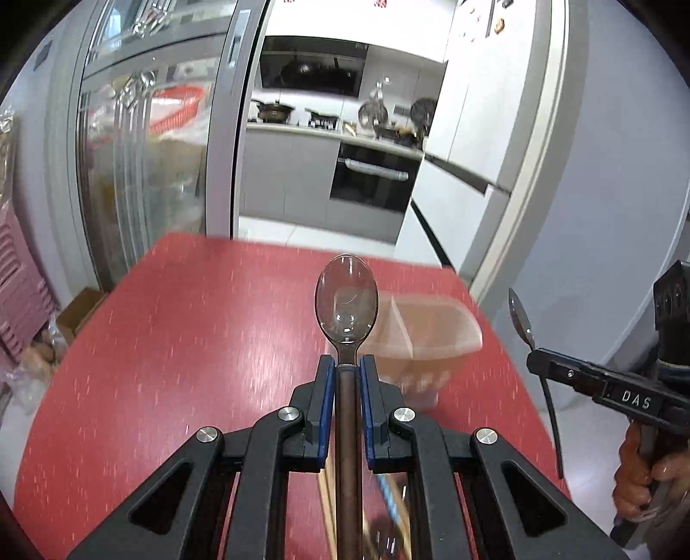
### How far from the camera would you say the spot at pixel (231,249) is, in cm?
56.7 cm

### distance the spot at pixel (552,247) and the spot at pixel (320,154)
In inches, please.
66.2 in

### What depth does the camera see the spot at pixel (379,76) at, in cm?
170.8 cm

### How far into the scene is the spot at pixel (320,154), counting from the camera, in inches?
68.1 in

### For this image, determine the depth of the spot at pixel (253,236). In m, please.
1.792 m

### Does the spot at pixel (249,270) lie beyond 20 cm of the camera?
yes

